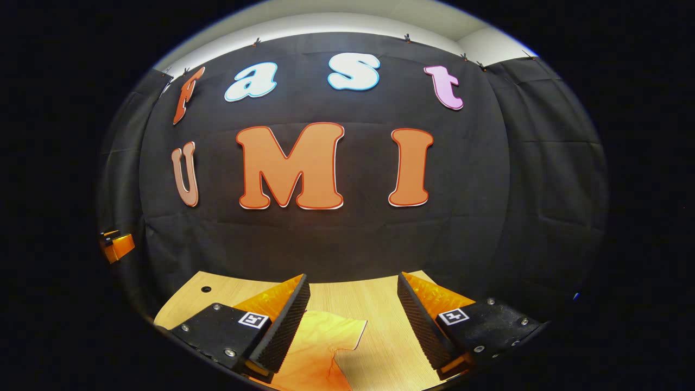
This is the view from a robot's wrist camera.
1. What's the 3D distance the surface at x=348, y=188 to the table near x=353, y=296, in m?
~0.464 metres
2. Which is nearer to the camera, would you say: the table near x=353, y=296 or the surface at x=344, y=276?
The table near x=353, y=296 sits closer.
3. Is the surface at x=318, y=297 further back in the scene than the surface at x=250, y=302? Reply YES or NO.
YES.
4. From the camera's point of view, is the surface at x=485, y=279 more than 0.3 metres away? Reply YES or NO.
YES.
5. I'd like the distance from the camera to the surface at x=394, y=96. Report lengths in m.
Close to 0.512 metres.
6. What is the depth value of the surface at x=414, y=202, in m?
Looks like 0.613 metres.
